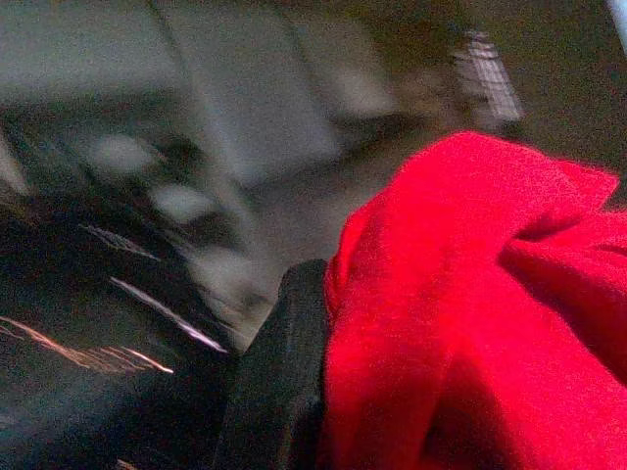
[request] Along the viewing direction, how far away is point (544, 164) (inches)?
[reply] 3 in
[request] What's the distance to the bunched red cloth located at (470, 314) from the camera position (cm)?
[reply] 6 cm
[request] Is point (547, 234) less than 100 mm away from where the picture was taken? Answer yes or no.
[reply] Yes
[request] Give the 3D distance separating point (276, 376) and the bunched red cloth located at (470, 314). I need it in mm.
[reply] 30 mm
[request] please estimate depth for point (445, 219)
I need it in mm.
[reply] 61 mm
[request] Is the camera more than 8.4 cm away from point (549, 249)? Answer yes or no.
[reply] No
